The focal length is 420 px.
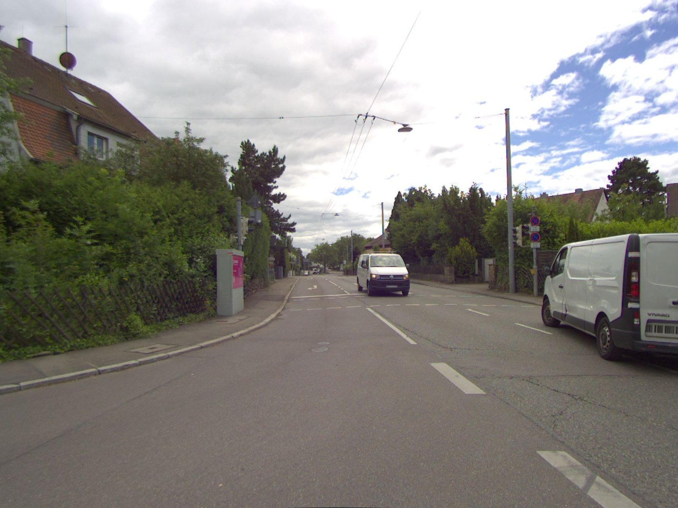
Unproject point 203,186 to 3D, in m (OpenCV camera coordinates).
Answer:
(-5.33, -2.55, 16.44)

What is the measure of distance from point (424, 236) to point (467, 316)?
26.2 m

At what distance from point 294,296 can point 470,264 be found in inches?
597

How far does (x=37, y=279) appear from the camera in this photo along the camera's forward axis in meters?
7.95

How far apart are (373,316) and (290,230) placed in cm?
3228

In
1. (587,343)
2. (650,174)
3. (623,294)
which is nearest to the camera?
(623,294)

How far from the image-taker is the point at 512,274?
64.8 ft

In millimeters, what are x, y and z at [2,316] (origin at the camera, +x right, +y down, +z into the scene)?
(-5441, 962, 6764)

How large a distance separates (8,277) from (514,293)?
17.8 metres

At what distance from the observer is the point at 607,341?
6214 millimetres

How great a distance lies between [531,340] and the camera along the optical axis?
788 centimetres

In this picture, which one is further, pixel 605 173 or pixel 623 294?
pixel 605 173

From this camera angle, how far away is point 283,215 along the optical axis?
43.2 meters

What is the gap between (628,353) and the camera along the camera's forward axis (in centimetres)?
664

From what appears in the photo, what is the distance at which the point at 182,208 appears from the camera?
42.3 ft

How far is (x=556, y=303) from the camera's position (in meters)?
9.21

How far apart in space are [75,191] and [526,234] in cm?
1660

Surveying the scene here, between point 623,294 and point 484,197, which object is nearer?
point 623,294

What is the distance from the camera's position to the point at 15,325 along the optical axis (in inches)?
280

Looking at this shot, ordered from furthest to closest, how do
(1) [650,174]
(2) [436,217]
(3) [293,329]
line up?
1. (1) [650,174]
2. (2) [436,217]
3. (3) [293,329]

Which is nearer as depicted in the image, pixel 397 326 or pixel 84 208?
pixel 397 326

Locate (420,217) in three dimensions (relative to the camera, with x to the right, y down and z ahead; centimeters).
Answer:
(754, -323, 3870)

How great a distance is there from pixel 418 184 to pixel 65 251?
50156 mm
